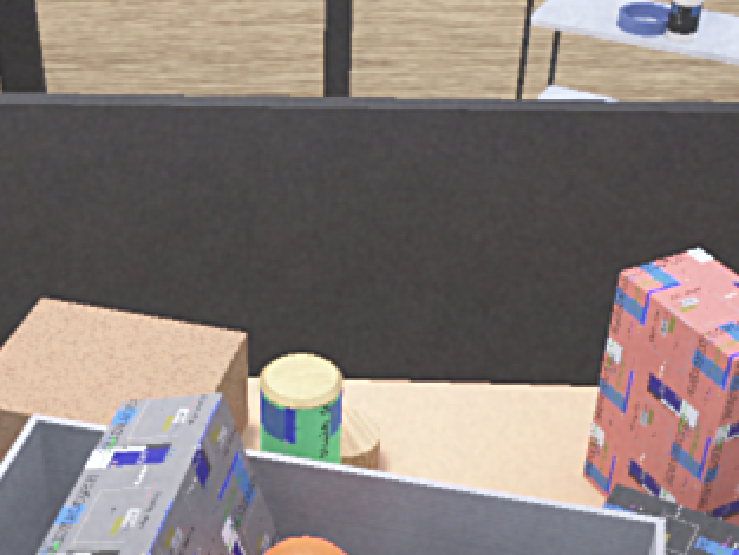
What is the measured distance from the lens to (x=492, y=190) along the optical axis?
1.044 metres

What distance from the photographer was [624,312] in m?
0.817

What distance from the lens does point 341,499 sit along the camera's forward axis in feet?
2.418

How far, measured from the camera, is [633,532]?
707 millimetres

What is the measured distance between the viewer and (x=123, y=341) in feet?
2.891

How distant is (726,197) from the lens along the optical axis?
3.445 feet

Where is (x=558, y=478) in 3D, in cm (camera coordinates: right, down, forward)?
(13.5, 14.5, 90.4)

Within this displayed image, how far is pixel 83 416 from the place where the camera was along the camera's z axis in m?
0.809

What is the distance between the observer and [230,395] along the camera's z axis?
878 millimetres

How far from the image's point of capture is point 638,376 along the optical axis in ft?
2.690
